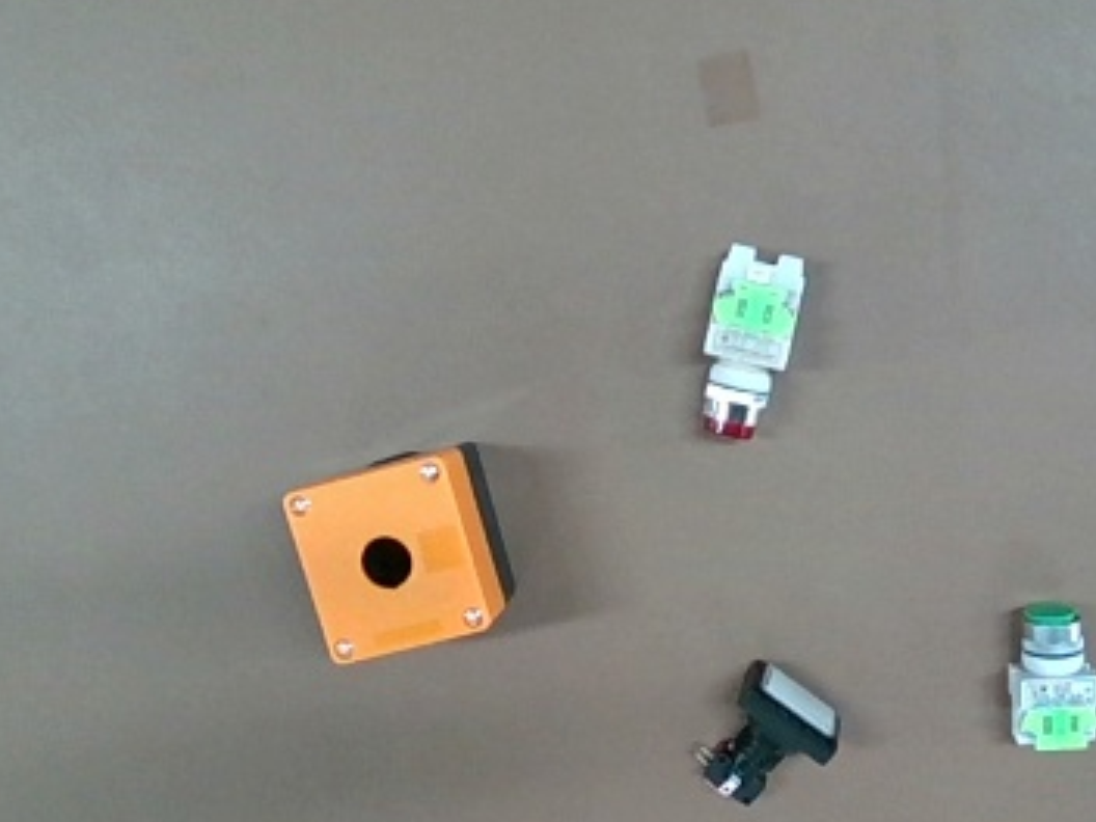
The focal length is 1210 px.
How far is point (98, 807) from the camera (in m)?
0.59
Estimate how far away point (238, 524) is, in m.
0.57
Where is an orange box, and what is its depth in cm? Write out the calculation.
Position in the image: (403, 549)
Opposite edges: (310, 582), (496, 529)
Size in the image = sqrt((496 - 310)^2 + (582 - 529)^2) = 193 px
Real size ≈ 8.0 cm
Depth = focal length * real size / size in the image = 1210 * 8.0 / 193 = 50.2 cm
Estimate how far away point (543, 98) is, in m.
0.53
